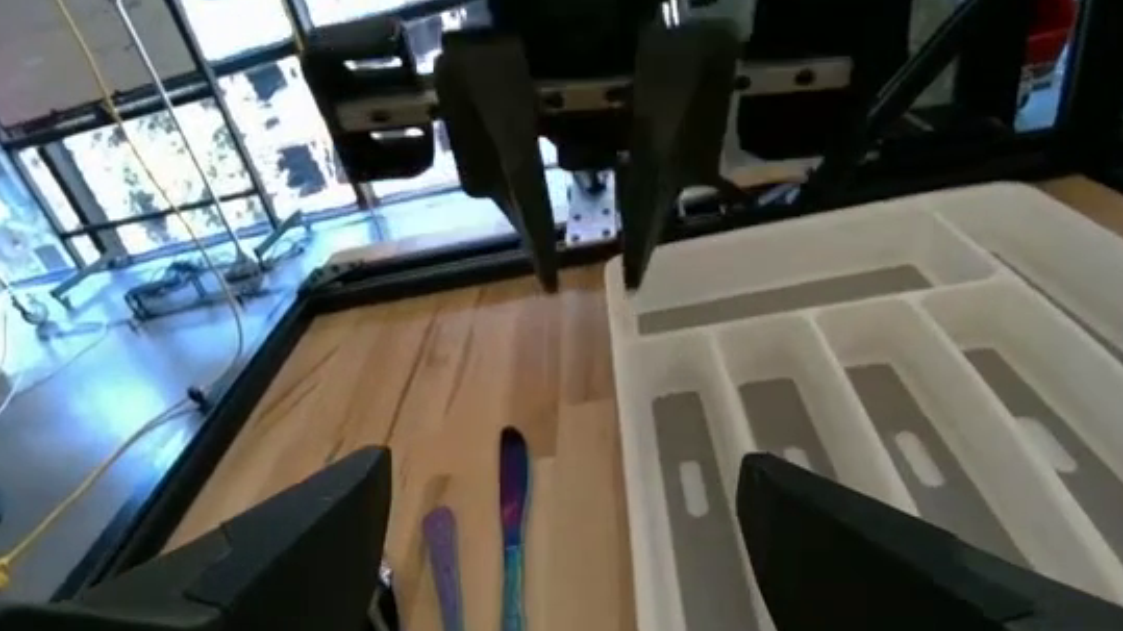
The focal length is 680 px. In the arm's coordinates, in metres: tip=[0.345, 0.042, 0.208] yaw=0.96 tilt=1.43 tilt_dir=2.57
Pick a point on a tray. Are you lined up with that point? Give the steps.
Tray: at (834, 400)
Where the gripper would land if it went straight down: below the image
Offset right in the image ≈ 0.137 m
Offset up in the image ≈ 0.251 m
Image right, in the arm's axes = (cos(yaw), sin(yaw)) = (cos(0.96), sin(0.96)) = (0.574, 0.819)
Image up, in the arm's axes = (-sin(yaw), cos(yaw)) = (-0.819, 0.574)
Move = offset right × image right + offset up × image up = 0.137 × (0.574, 0.819) + 0.251 × (-0.819, 0.574) = (-0.127, 0.256) m
Target = tip + move = (0.345, 0.042) + (-0.127, 0.256) = (0.218, 0.298) m
Length of the move = √((-0.127)² + 0.256²) = 0.286 m
Lined up (within 0.02 m)? 0.286 ≥ 0.02, so no
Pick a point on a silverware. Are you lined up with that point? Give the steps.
Silverware: at (511, 484)
Where the gripper would land if it went straight down: below the image
Offset right in the image ≈ -0.063 m
Offset up in the image ≈ 0.252 m
Image right, in the arm's axes = (cos(yaw), sin(yaw)) = (cos(0.96), sin(0.96)) = (0.574, 0.819)
Image up, in the arm's axes = (-sin(yaw), cos(yaw)) = (-0.819, 0.574)
Move = offset right × image right + offset up × image up = -0.063 × (0.574, 0.819) + 0.252 × (-0.819, 0.574) = (-0.243, 0.093) m
Target = tip + move = (0.345, 0.042) + (-0.243, 0.093) = (0.102, 0.135) m
Length of the move = √((-0.243)² + 0.093²) = 0.260 m
Lined up (within 0.02 m)? 0.260 ≥ 0.02, so no
